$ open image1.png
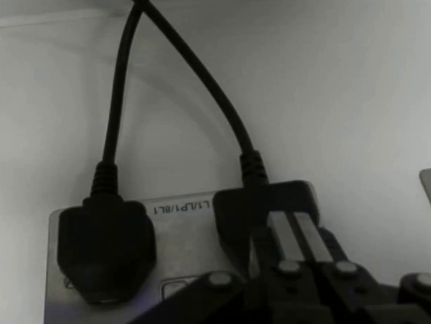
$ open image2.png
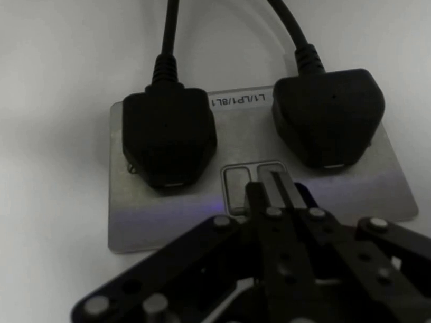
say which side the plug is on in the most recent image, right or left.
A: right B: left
A

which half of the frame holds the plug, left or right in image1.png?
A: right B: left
B

